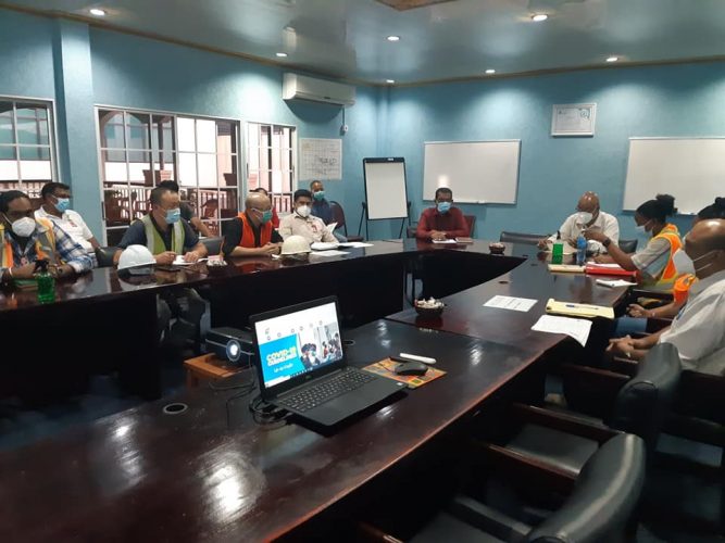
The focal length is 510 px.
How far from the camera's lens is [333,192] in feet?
23.0

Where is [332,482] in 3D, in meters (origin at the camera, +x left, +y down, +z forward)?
(0.06, 0.44, 1.06)

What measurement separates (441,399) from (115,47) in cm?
462

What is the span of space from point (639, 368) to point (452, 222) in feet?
11.8

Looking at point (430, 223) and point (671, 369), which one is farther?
point (430, 223)

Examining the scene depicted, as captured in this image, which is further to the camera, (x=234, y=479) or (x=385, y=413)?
(x=385, y=413)

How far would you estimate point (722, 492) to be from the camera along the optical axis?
2143 mm

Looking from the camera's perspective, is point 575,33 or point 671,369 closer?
point 671,369

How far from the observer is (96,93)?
14.9ft

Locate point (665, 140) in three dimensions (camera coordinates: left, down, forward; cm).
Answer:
(-334, -144, 565)

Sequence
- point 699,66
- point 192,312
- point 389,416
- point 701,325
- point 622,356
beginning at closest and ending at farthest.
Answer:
point 389,416 < point 701,325 < point 622,356 < point 192,312 < point 699,66

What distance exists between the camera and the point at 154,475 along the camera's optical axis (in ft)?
3.52

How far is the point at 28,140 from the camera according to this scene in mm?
4352

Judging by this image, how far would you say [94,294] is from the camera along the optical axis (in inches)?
95.7

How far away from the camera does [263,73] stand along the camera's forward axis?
5895 mm

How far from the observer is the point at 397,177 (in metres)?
7.26

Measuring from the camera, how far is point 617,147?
5922mm

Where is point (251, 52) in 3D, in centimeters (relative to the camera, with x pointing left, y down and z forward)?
(118, -233, 545)

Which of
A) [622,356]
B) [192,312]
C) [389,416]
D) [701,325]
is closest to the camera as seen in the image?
[389,416]

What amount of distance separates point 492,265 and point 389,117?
13.4 feet

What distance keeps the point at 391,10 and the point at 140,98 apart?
253 cm

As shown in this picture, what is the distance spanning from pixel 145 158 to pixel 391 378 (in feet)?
14.5

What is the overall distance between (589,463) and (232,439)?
31.4 inches
